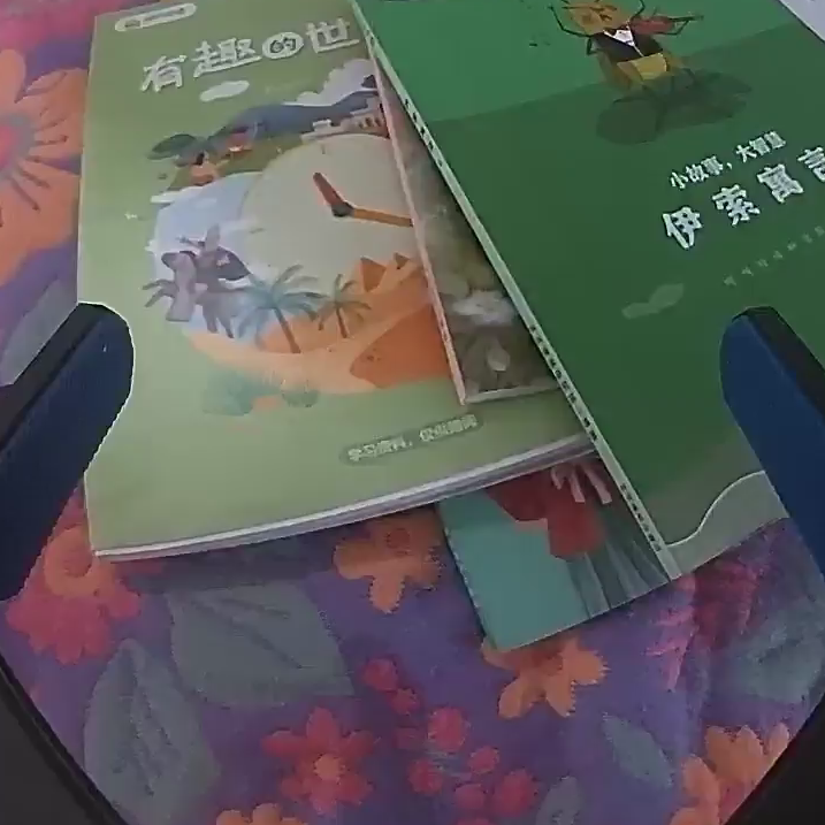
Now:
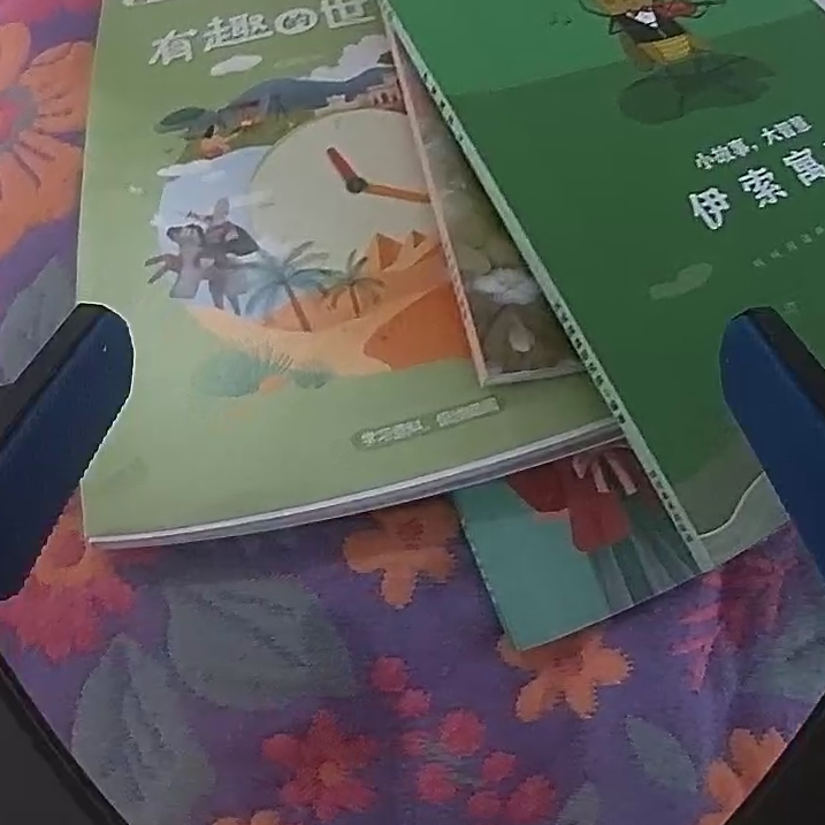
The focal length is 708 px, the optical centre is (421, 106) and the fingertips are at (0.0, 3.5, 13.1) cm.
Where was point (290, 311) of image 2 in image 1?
[280, 333]
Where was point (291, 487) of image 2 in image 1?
[284, 500]
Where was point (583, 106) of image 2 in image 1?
[561, 128]
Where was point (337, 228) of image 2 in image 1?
[324, 252]
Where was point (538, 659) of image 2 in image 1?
[519, 660]
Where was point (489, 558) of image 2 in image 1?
[471, 566]
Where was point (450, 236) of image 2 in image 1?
[430, 259]
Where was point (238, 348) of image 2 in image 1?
[232, 369]
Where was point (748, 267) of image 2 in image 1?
[719, 285]
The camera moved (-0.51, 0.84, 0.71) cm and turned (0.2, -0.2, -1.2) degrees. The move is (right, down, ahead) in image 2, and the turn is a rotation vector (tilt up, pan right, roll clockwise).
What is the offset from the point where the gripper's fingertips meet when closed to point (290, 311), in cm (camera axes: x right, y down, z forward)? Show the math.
Match in image 1: (280, 333)
Lens distortion: too large to triangulate
Depth by eye ≈ 17.1 cm
Right of the camera ≈ -3.3 cm
Down from the camera ≈ 5.1 cm
From the fingertips = (right, down, depth) − fingertips = (-3.3, 5.1, 17.1) − (0.0, 3.5, 13.1) = (-3.3, 1.6, 4.0) cm
If I closed now, would that point be between the fingertips? no
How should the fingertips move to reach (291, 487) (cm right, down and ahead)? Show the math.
Match in image 1: (284, 500)
Lens distortion: too large to triangulate
Depth by eye ≈ 13.7 cm
Right of the camera ≈ -2.8 cm
Down from the camera ≈ 8.3 cm
From the fingertips = (right, down, depth) − fingertips = (-2.8, 8.3, 13.7) − (0.0, 3.5, 13.1) = (-2.8, 4.8, 0.6) cm
If I closed now, would that point be between the fingertips? no
